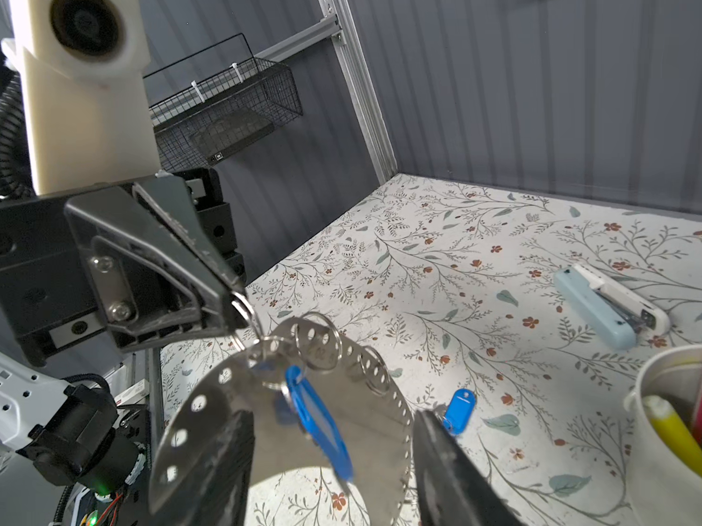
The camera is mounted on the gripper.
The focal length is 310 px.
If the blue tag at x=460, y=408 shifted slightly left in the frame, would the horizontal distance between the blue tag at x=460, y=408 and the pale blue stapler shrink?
no
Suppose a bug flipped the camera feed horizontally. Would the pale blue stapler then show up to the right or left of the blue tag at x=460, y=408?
left
